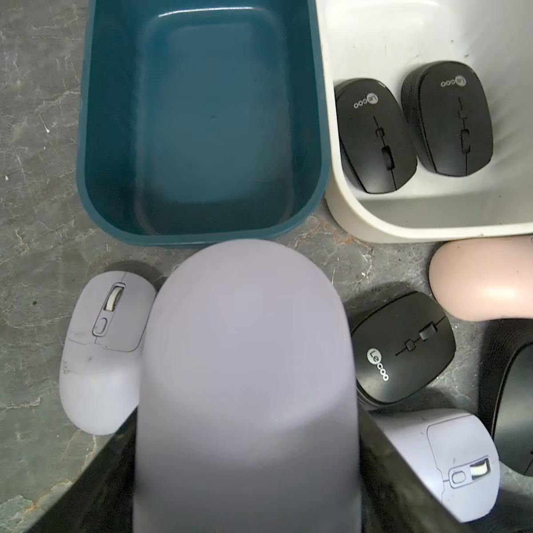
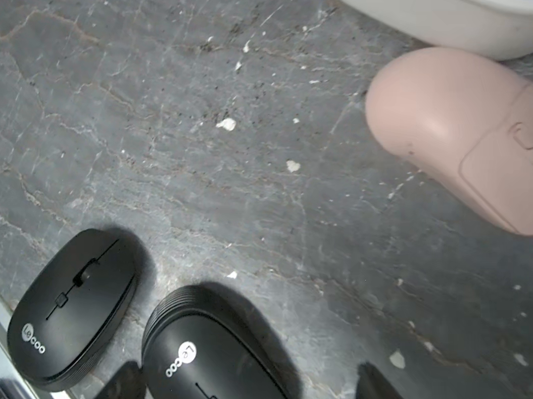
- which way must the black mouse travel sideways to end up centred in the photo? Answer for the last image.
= right
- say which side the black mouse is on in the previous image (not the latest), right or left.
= right
